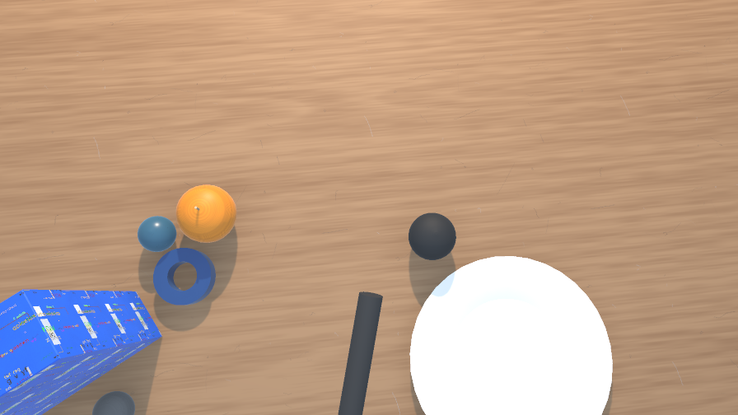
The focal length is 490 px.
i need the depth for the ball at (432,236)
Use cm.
52.3 centimetres
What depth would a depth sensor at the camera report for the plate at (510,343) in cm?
55.4 centimetres
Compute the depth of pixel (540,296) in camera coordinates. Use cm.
55.9 centimetres
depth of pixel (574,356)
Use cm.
55.0 centimetres
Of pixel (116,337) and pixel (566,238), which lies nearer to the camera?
pixel (116,337)
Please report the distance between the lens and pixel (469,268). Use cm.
55.6 centimetres
